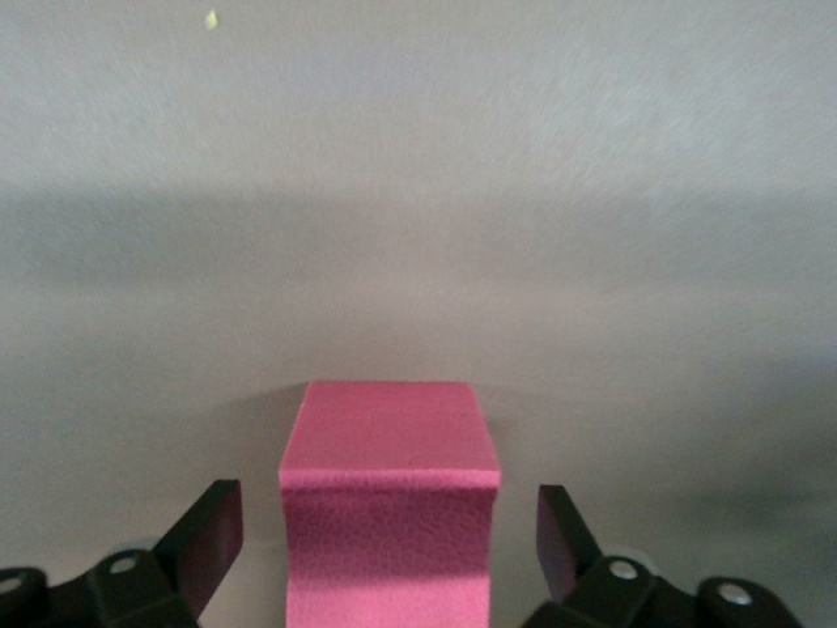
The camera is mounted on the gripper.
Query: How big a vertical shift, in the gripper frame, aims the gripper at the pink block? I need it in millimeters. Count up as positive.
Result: +25
